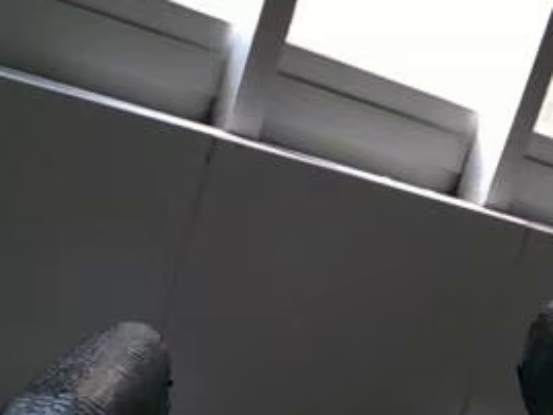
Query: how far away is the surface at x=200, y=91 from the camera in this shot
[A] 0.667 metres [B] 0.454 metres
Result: [B] 0.454 metres
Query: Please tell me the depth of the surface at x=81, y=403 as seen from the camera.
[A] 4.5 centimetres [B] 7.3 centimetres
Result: [B] 7.3 centimetres
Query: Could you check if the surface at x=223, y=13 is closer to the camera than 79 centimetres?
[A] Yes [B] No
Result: [A] Yes
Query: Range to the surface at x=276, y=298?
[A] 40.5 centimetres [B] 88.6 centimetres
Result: [A] 40.5 centimetres
